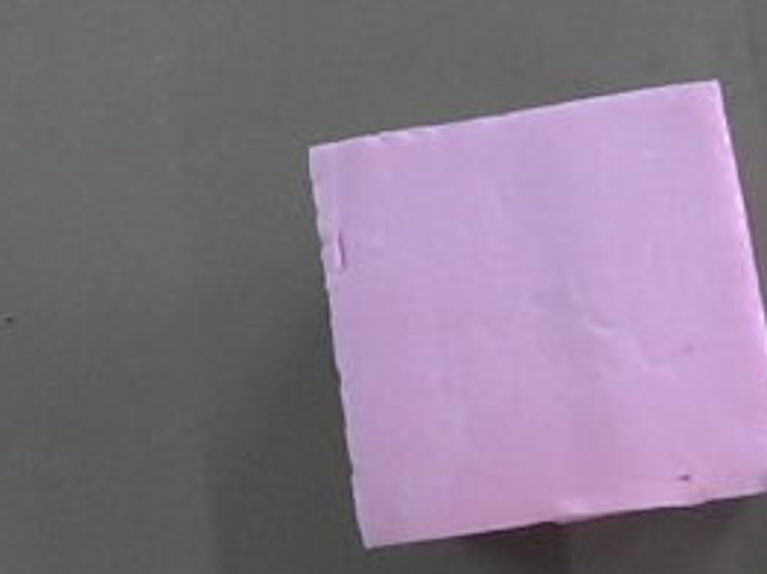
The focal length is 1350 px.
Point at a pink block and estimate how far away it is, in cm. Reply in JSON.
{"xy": [543, 298], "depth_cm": 19.7}
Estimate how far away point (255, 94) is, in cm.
26.8
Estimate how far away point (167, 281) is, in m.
0.262
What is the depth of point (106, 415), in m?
0.258
